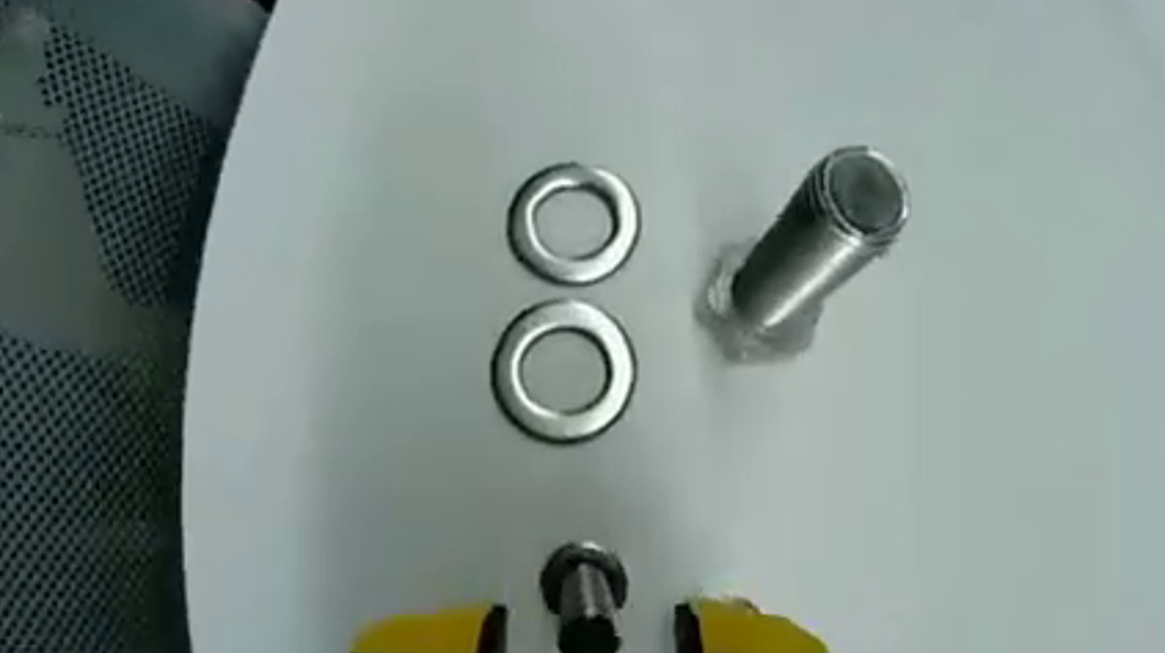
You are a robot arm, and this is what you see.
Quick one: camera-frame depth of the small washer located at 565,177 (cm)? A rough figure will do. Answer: Looks like 16 cm.
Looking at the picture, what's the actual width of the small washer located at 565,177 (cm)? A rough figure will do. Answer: It measures about 4 cm.
